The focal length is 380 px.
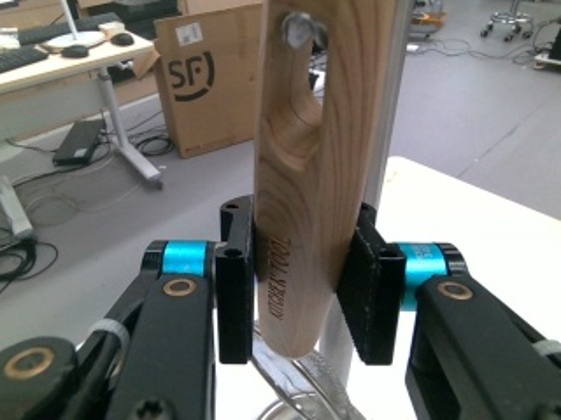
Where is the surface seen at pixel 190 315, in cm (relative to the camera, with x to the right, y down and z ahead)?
(-1.5, 1.8, 6.2)

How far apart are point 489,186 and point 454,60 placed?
1652 mm

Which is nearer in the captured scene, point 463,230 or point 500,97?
point 463,230

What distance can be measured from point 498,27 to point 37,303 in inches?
162.16

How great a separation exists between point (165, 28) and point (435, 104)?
167.2 cm

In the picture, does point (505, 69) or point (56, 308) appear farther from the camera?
point (505, 69)

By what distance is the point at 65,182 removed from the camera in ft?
5.88

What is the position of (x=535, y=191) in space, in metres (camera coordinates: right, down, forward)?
(1.112, -0.081, 1.722)

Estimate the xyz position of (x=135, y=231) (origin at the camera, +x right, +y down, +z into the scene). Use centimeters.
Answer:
(-59.2, 8.9, 152.1)

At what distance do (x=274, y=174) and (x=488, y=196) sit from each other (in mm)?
663

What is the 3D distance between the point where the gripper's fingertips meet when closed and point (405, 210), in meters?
0.55

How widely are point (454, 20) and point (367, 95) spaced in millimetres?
4464

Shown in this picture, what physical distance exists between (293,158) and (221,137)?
1.97 metres

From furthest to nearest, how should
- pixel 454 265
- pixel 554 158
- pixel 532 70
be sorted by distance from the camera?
pixel 532 70, pixel 554 158, pixel 454 265

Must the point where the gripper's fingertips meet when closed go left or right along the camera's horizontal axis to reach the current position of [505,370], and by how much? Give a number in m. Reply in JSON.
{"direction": "right", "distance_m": 0.028}

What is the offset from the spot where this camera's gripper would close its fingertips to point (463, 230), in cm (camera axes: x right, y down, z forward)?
(27.1, 2.3, 47.2)

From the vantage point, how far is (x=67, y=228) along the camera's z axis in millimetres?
1544

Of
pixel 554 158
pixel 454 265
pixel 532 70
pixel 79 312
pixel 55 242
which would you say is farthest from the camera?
pixel 532 70

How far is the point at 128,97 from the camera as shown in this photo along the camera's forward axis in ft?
8.21

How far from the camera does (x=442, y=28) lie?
360.3cm

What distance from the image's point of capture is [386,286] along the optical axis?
0.264 feet

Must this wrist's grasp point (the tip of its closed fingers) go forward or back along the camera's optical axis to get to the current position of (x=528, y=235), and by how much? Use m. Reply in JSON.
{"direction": "forward", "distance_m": 0.465}

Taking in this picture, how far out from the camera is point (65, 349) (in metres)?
0.06

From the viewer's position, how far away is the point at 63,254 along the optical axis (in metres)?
1.43

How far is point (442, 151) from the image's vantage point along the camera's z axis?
200.1 cm

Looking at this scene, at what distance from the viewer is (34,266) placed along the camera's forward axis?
1.38 metres

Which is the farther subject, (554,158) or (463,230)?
(554,158)
